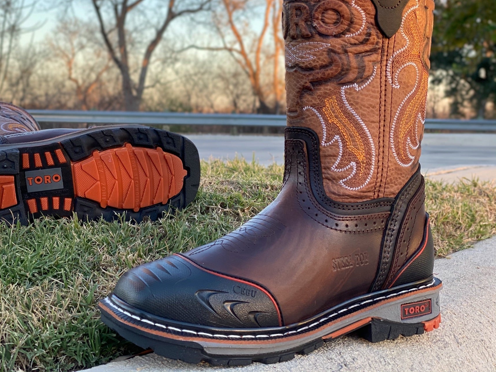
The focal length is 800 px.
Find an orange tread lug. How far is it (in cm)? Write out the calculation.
Pixel: (129, 177)
Opposite edges: (73, 178), (186, 174)
Apparent size = sqrt((186 - 73)^2 + (178 - 174)^2) = 113 px
Physical size ≈ 13.3 cm
Depth = focal length * physical size / apparent size = 800 * 13.3 / 113 = 94.2 cm
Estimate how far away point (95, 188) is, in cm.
92.9
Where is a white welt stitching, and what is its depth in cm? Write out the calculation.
Pixel: (264, 335)
Opposite edges: (112, 306), (433, 282)
Apparent size = sqrt((433 - 112)^2 + (306 - 282)^2) = 322 px
Physical size ≈ 27.3 cm
Depth = focal length * physical size / apparent size = 800 * 27.3 / 322 = 67.8 cm
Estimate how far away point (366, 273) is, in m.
0.699
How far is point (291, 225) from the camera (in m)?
0.690
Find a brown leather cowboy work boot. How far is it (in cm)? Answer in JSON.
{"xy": [54, 168], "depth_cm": 91.9}
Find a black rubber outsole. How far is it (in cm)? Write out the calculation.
Pixel: (195, 333)
Opposite edges: (105, 324), (438, 314)
Apparent size = sqrt((438 - 105)^2 + (324 - 314)^2) = 333 px
Physical size ≈ 27.6 cm
Depth = focal length * physical size / apparent size = 800 * 27.6 / 333 = 66.3 cm
